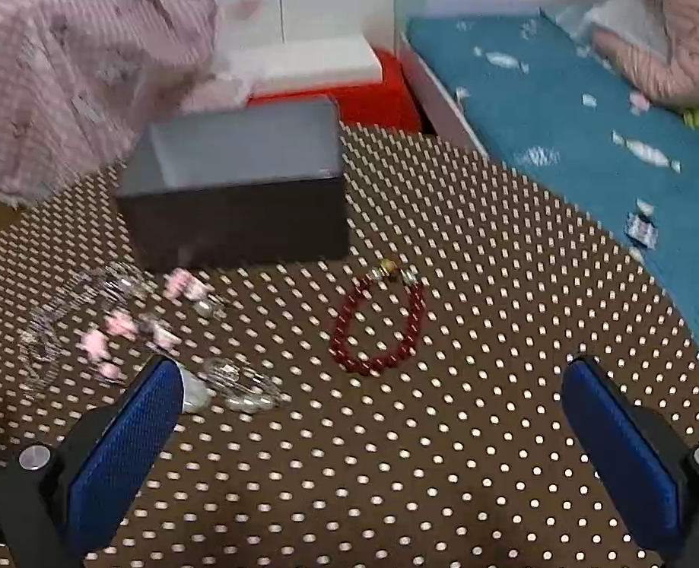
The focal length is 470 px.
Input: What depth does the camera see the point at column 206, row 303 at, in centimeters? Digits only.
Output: 27.4
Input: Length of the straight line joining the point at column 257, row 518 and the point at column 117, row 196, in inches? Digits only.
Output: 7.6
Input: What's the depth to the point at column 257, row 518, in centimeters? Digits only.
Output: 19.6
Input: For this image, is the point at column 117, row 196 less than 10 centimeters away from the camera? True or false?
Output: False
